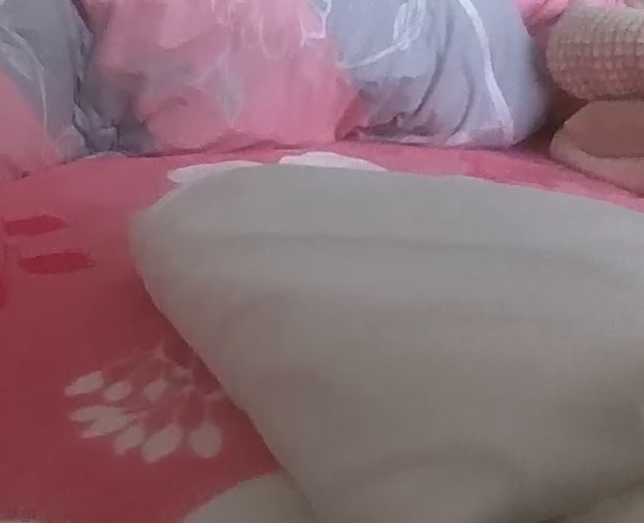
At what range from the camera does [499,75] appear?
0.751 metres

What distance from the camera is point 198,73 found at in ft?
2.103

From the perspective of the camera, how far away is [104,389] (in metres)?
0.251

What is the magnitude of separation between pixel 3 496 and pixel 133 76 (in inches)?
20.07

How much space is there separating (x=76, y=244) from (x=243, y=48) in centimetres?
27.1

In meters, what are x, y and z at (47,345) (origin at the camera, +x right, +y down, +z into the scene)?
(-0.112, 0.033, 0.288)

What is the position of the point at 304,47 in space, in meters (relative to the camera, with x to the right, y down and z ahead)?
(-0.013, -0.194, 0.654)

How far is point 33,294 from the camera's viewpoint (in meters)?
0.352

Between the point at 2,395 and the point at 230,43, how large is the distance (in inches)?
18.06

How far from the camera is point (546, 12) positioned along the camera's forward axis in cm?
78.3

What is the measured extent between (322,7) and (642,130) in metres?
0.320

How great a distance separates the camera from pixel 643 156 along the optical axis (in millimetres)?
674

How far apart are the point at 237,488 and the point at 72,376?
9.9 centimetres

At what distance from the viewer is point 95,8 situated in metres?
0.598

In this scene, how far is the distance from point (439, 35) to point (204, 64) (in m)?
0.234

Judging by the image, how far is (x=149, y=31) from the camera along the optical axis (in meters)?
0.610

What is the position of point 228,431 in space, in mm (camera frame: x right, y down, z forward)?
(-29, 53, 225)

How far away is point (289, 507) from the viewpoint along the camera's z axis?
18.6 centimetres
